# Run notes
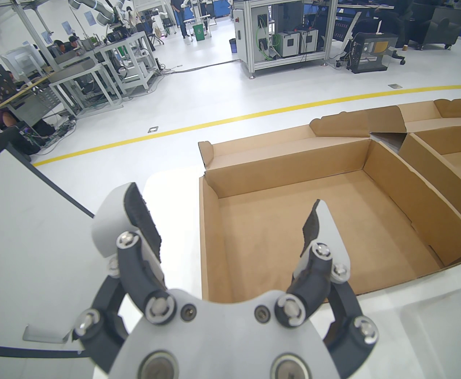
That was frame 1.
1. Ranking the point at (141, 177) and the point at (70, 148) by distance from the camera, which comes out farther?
point at (70, 148)
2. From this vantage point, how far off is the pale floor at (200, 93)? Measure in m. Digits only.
2.67
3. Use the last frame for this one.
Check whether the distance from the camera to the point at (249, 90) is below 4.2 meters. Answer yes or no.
yes
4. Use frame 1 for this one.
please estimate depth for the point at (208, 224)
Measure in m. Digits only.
0.25
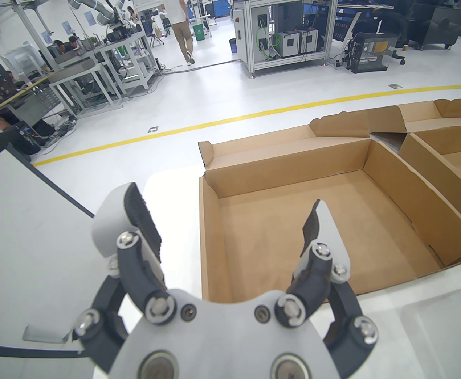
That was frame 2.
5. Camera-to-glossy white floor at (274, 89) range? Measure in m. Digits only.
2.38
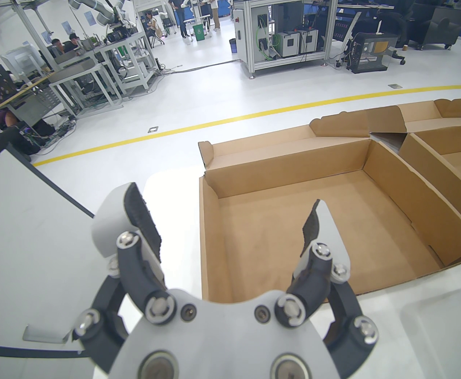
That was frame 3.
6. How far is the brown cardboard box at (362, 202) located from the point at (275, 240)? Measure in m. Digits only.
0.17
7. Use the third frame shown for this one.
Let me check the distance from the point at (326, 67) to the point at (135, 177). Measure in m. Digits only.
3.13
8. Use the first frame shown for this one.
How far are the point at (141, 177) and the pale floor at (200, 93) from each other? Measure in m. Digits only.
1.83
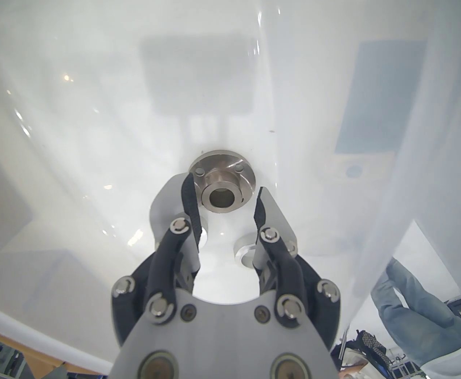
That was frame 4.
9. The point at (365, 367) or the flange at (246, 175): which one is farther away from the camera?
point at (365, 367)
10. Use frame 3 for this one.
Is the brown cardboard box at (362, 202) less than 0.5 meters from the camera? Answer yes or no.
yes
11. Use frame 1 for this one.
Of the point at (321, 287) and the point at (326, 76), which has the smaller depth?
point at (321, 287)
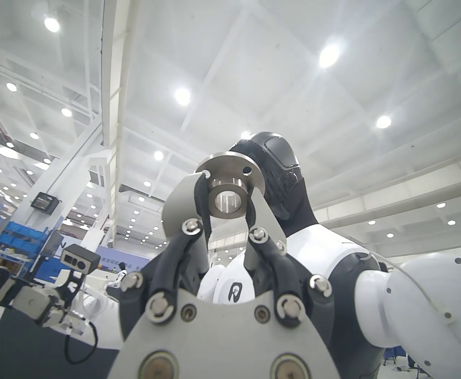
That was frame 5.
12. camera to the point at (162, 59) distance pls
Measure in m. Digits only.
4.01
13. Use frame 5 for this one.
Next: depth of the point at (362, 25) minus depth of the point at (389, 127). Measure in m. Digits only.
-1.29
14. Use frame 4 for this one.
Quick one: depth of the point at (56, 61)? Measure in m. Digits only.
0.09
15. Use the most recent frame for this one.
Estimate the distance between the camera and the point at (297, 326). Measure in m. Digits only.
0.06
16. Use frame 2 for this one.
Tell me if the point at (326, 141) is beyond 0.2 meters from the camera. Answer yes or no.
yes
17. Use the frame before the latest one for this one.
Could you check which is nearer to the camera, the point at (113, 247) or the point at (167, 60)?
point at (167, 60)
